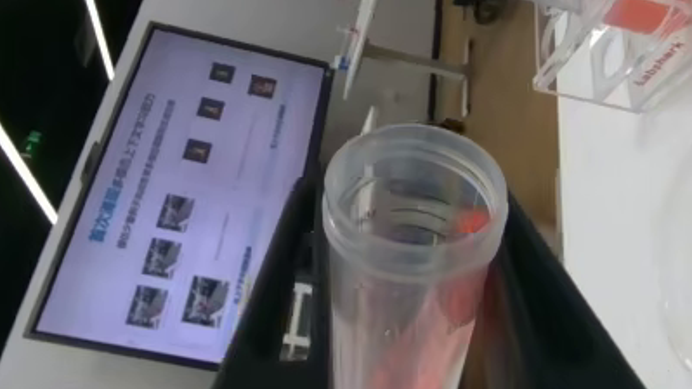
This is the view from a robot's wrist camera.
(1) Distance of the spot at [30, 136] from the lens? No need to be exact. Don't use digits.
Solution: Five hundred forty-five centimetres
(2) Estimate the camera's range to the spot at [132, 143]. No need to be exact. Don't use digits.
Solution: Three hundred seven centimetres
(3) Depth-wise, how much farther is the spot at [110, 296] than the spot at [666, 99]? No need to be exact. Don't use digits.
Solution: Two hundred forty centimetres
(4) what's the real distance the spot at [132, 143] to the spot at [30, 136]
No need to be exact. Don't use digits.
Solution: Three hundred five centimetres
(5) How far away does the spot at [169, 377] sit from the point where this was shot? No need to be exact. Don't use digits.
Solution: Two hundred ninety-five centimetres
